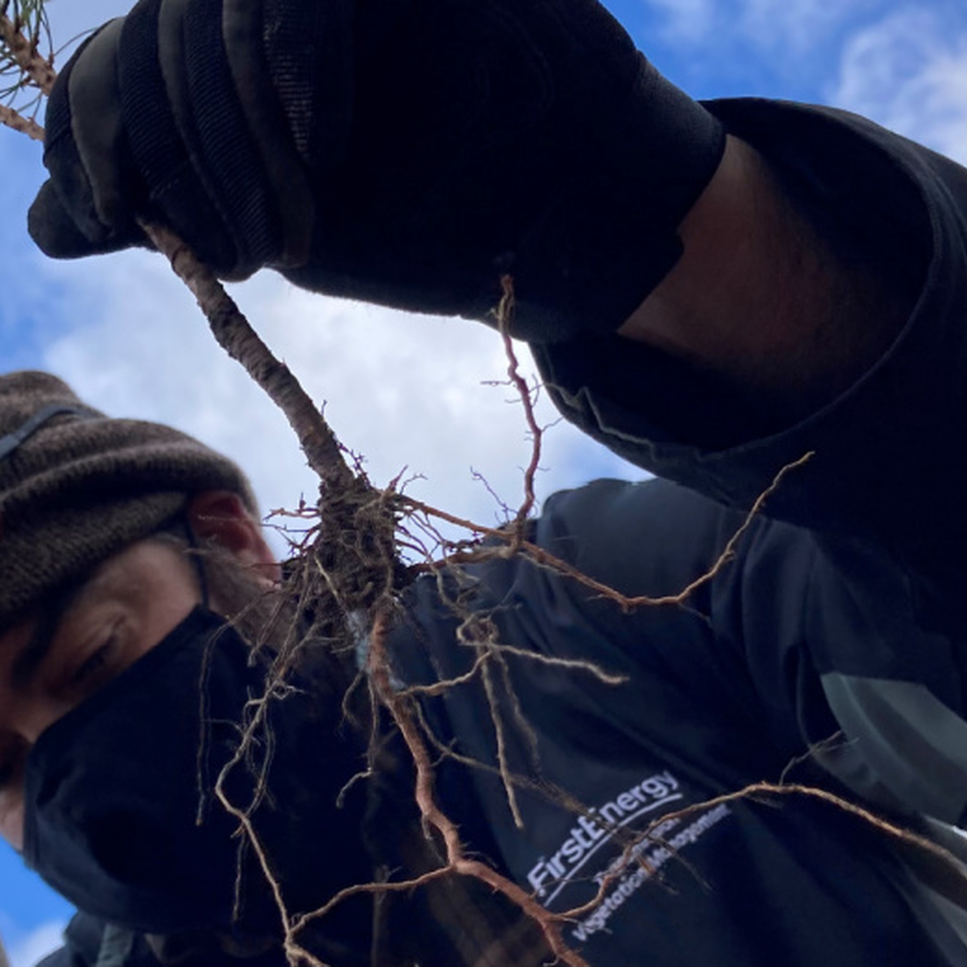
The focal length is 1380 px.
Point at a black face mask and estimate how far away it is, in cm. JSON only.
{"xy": [168, 804], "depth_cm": 56.9}
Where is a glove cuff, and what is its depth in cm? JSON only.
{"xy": [616, 214], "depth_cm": 42.1}
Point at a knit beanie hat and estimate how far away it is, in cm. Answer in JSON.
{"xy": [32, 551], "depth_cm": 61.7}
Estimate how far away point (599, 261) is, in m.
0.42
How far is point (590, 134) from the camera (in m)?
0.41
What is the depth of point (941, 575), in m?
0.40
